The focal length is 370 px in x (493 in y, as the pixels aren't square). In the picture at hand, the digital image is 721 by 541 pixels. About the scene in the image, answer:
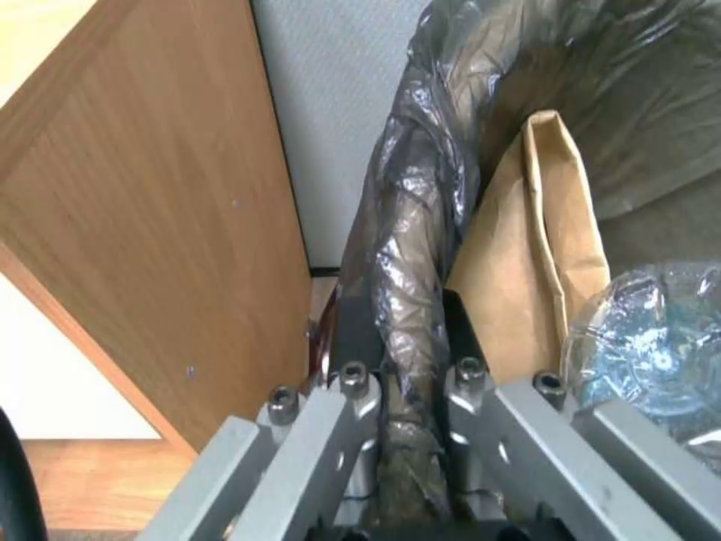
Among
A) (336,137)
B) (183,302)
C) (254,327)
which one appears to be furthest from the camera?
(336,137)

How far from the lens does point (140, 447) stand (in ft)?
1.779

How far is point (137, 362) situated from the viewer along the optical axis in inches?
9.29

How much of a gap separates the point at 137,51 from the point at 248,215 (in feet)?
0.651

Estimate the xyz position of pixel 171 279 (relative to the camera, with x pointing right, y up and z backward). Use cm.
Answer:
(-14.3, -0.3, -27.7)

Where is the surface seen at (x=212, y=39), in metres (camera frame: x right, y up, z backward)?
(-0.145, 0.173, -0.358)

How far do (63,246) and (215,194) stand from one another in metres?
0.174

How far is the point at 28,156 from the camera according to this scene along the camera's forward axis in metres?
0.169

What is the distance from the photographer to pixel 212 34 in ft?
1.177

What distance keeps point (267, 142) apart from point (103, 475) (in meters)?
0.433

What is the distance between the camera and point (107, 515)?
19.62 inches

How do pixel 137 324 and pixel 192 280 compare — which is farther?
pixel 192 280

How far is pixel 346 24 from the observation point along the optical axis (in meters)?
0.467

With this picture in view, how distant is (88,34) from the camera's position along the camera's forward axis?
0.678 feet

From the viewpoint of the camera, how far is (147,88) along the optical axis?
256 millimetres

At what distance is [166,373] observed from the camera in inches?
10.43

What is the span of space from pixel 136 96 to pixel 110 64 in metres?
0.024

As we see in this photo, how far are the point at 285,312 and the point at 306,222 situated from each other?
0.537 feet

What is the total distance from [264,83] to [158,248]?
30.7 cm

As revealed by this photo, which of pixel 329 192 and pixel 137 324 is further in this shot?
pixel 329 192

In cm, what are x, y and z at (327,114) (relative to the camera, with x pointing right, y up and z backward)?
(-4.8, 17.8, -54.6)

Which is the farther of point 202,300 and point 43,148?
point 202,300

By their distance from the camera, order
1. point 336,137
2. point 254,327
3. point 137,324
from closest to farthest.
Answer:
point 137,324, point 254,327, point 336,137
